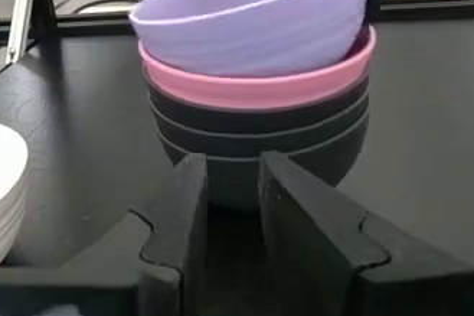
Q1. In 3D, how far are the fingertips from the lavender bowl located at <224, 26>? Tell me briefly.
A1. It's 5.2 inches.

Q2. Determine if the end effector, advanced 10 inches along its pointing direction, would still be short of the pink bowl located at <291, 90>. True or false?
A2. False.

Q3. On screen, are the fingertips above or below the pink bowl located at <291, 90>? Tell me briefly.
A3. In the photo, the fingertips are below the pink bowl located at <291, 90>.

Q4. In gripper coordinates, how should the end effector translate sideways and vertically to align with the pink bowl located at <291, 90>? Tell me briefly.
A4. Shift 1.8 inches to the right and 1.1 inches down.

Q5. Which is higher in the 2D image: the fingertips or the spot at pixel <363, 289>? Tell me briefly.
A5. The fingertips are higher in the 2D image.

